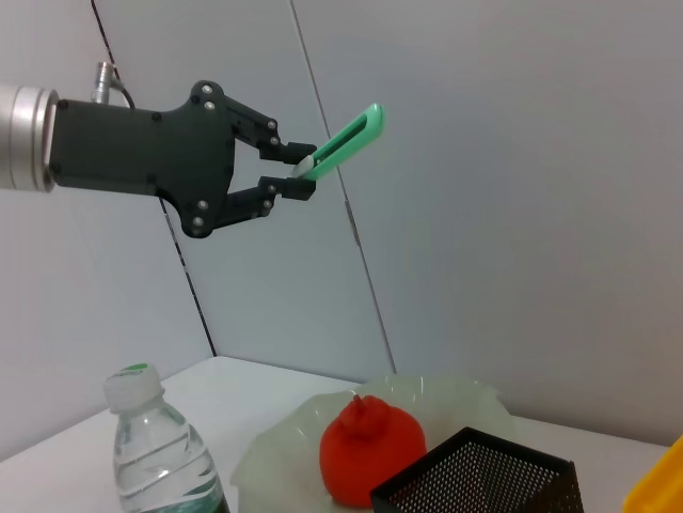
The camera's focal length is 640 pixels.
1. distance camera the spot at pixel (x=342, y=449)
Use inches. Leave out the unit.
20.0
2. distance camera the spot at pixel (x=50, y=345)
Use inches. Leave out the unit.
34.5
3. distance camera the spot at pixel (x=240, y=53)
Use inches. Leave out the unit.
27.8
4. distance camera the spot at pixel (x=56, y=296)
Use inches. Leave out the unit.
34.6
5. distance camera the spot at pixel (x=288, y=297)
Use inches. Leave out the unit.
31.6
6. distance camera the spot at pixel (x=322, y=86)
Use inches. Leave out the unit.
24.7
